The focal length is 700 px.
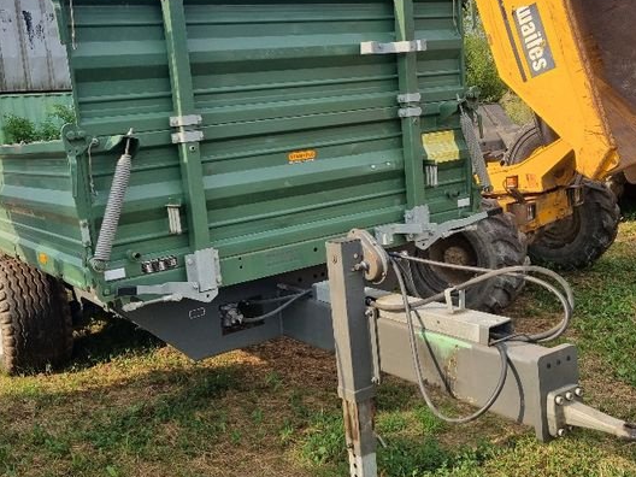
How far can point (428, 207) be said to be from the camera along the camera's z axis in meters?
3.97

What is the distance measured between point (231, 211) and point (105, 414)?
147 cm

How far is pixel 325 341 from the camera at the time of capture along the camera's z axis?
326cm

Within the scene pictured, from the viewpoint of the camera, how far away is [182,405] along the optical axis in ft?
12.8

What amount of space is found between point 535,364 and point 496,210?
99.3 inches

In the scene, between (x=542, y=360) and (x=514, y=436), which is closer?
(x=542, y=360)

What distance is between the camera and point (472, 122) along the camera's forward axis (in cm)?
406

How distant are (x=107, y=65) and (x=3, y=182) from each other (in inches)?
66.8

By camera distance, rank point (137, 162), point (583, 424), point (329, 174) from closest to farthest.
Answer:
point (583, 424) < point (137, 162) < point (329, 174)

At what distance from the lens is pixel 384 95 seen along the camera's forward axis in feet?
12.1

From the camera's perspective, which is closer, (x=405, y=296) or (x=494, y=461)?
(x=405, y=296)

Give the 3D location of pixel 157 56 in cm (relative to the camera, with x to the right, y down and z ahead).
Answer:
(-70, -79, 299)

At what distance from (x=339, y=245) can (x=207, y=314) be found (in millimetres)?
1159

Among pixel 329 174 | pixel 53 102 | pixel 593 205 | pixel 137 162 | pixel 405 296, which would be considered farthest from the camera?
pixel 53 102

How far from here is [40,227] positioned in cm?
368

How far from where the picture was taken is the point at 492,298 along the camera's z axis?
15.6ft

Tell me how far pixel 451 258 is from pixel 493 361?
2.73m

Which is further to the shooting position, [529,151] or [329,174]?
[529,151]

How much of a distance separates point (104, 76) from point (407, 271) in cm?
213

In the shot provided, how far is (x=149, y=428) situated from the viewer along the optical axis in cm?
367

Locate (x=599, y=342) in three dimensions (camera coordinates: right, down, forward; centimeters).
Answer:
(170, 63, 443)

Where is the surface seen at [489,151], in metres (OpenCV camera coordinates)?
(2.15, -1.10, 8.98)

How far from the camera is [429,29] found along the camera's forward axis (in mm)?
3836
